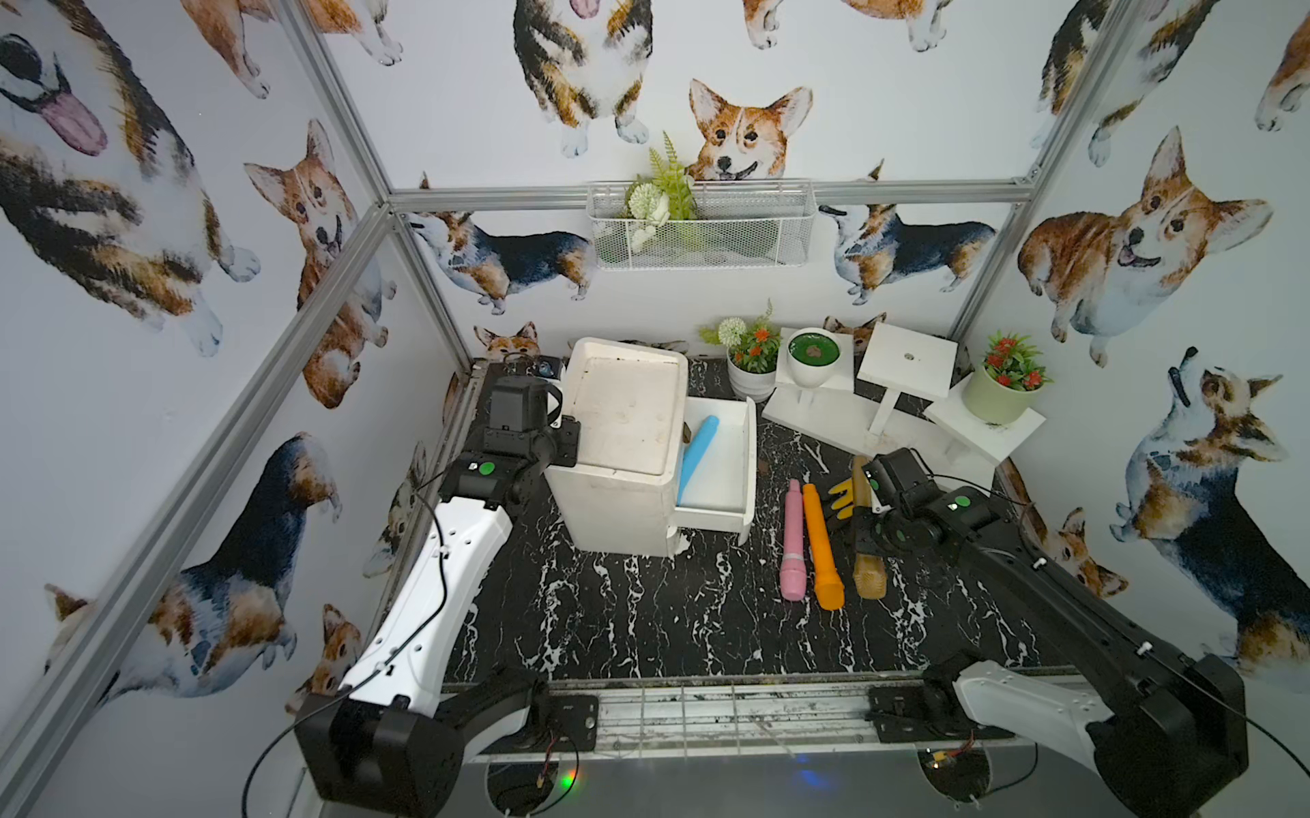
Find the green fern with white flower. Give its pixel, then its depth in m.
(649, 208), 0.835 m
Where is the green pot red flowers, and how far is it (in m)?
(997, 392), 0.845 m
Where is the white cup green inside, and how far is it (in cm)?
(812, 354), 92.5 cm
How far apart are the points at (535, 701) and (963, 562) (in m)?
0.551
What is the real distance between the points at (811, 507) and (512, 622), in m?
0.564
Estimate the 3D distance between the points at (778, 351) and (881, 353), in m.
0.198
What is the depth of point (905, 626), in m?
0.843
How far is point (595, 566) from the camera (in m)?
0.912
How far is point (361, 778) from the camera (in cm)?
40.8
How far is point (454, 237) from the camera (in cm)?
101.7
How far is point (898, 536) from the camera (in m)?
0.660
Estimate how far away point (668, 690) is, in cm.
79.6
